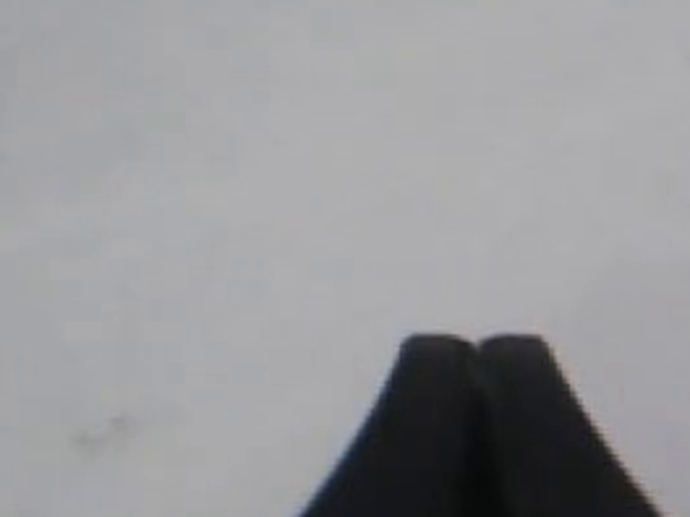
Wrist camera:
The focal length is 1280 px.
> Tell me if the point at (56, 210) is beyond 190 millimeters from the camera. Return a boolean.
True
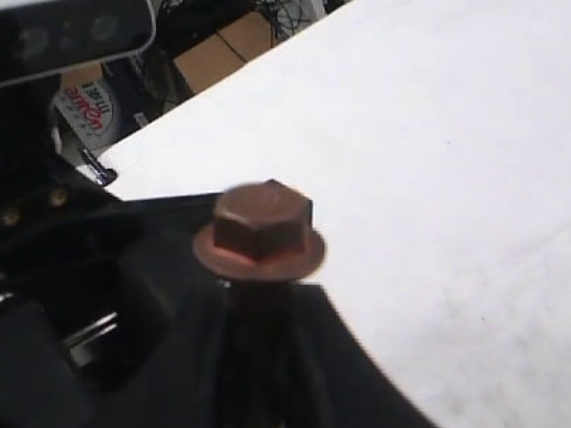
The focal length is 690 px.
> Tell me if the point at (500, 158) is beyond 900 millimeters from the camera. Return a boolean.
False
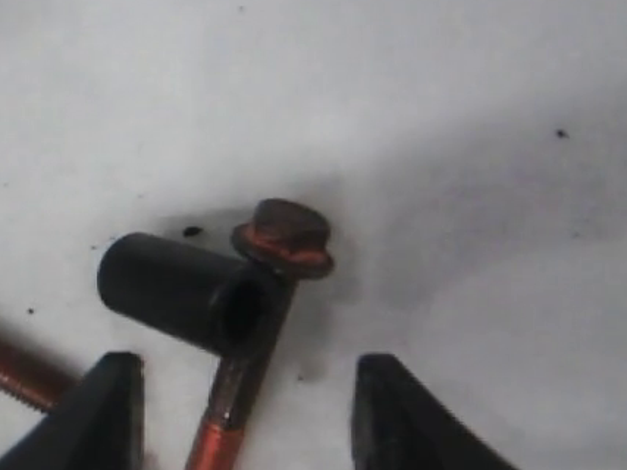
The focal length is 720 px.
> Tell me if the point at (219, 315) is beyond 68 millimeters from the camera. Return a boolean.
True
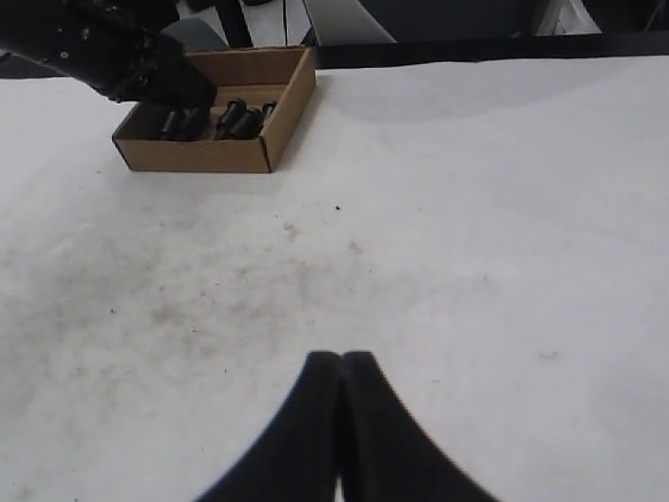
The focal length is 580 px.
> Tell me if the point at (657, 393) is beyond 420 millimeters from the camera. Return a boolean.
False
